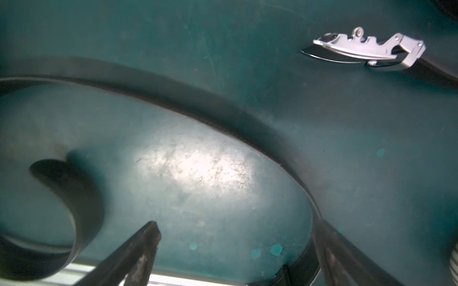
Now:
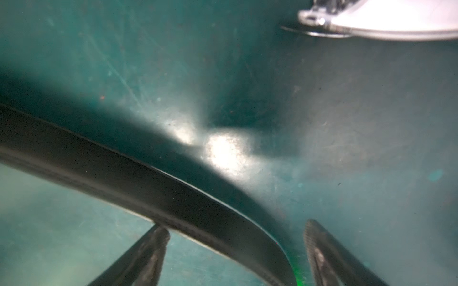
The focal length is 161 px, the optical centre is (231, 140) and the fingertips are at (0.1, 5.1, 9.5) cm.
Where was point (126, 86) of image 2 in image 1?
[211, 66]
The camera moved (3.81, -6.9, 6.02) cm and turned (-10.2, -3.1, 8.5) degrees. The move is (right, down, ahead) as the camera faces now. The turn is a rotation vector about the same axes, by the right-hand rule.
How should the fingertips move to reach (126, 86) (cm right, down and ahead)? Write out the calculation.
Match in image 1: (211, 66)
Lens distortion: small
Without the rotation = (211, 66) rotated by (10.2, 3.1, -8.5) degrees = (204, 32)
Parallax in x = 204 - 126 = 78 px
Pixels from centre = 204 - 231 = -27 px
Depth = (focal length · move right - pixels from centre · move ahead) / parallax = (161 · 3.81 - (-27) · 6.02) / 78 = (613.41 - (-162.54)) / 78 = 775.95 / 78 = 9.9 cm
Right of the camera ≈ -6.6 cm
Down from the camera ≈ -3.1 cm
Offset = (right, down, depth) - fingertips = (-6.6, -3.1, 9.9) - (0.1, 5.1, 9.5) = (-6.7, -8.2, 0.4) cm
Between the fingers? no
